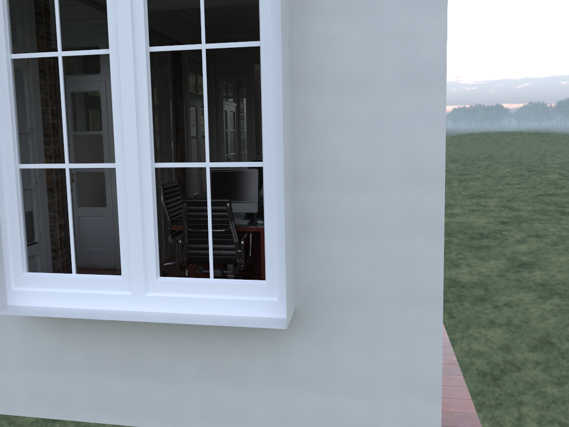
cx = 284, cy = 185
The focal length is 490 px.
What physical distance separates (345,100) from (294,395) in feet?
4.87

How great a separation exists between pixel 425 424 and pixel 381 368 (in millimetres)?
339

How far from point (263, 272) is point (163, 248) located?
86.7 inches

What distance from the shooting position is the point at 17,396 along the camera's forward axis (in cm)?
277

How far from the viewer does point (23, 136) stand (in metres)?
3.77

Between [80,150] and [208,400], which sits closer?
[208,400]

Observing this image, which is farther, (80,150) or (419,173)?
(80,150)

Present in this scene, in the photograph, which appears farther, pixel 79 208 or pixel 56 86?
pixel 79 208

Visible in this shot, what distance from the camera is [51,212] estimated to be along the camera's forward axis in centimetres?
405

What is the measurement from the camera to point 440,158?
88.1 inches

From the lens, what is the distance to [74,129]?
18.7 feet

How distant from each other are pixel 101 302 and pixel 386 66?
179cm

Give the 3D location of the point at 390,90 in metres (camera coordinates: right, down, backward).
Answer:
(0.49, -0.43, -2.25)

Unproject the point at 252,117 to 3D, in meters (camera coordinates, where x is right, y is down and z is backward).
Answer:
(-0.52, -1.10, -7.95)

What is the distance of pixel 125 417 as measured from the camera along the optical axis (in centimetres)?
267

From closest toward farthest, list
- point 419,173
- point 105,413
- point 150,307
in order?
point 419,173 < point 150,307 < point 105,413

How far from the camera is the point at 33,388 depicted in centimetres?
275

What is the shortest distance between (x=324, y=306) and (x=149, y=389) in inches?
41.7

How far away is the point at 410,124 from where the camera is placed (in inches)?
88.4

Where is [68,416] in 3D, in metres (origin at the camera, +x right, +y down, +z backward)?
(-1.20, 1.28, -2.73)

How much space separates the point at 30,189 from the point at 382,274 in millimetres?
2900

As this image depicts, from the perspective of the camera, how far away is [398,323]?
235 cm

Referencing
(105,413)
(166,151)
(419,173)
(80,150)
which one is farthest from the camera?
(166,151)
